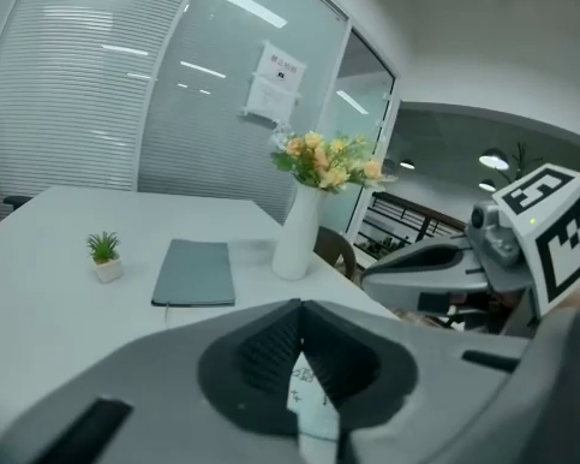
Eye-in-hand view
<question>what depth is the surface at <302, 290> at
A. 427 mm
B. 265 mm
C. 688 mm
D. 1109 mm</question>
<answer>A</answer>
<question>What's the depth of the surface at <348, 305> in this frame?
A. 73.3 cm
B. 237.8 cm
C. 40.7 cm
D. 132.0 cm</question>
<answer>C</answer>
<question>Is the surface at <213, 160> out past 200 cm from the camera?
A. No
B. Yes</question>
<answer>A</answer>
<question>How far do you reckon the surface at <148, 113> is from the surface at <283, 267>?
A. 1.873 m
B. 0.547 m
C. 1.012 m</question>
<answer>C</answer>
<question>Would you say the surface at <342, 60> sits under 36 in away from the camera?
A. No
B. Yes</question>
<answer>A</answer>
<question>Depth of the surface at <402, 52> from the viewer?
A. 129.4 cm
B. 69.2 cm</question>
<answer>A</answer>
